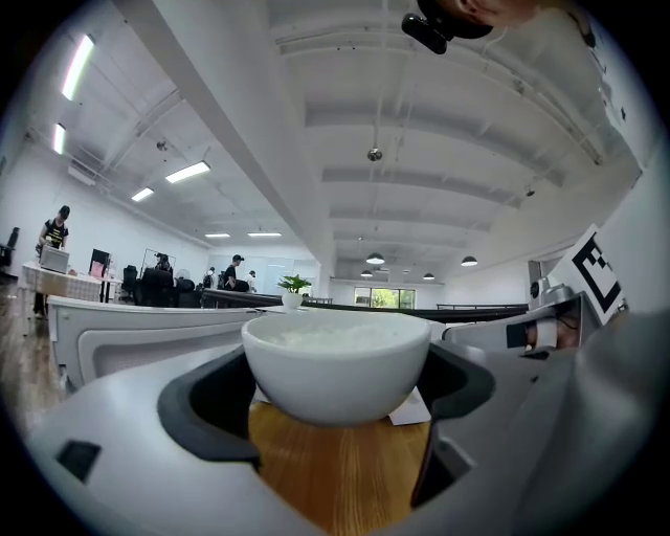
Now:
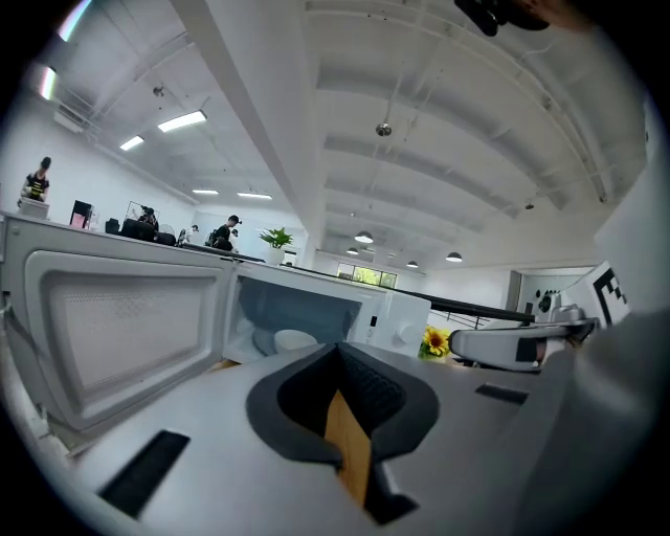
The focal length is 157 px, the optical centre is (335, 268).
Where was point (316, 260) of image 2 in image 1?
[332, 287]
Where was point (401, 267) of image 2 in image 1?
[418, 281]
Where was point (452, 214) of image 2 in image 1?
[458, 218]
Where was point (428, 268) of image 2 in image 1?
[445, 277]
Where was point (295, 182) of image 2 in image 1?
[301, 218]
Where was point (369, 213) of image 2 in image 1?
[376, 234]
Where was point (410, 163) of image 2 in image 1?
[406, 179]
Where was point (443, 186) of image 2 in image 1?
[442, 194]
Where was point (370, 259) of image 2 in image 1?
[385, 278]
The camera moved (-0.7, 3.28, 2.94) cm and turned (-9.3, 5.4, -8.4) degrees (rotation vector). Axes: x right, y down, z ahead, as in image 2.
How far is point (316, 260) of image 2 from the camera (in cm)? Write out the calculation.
Match in image 1: (332, 287)
Lens distortion: small
With the camera's turn undone = (332, 287) rotated by (9.3, -5.4, 8.4) degrees = (316, 260)
Disparity in x = 316 - 316 = 0 px, too small to triangulate
Depth by eye: about 628.1 cm
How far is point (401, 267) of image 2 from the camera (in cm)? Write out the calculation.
Match in image 1: (418, 281)
Lens distortion: small
With the camera's turn undone = (418, 281) rotated by (9.3, -5.4, 8.4) degrees = (399, 266)
Disparity in x = 399 - 401 = -2 px, too small to triangulate
Depth by eye: about 634.7 cm
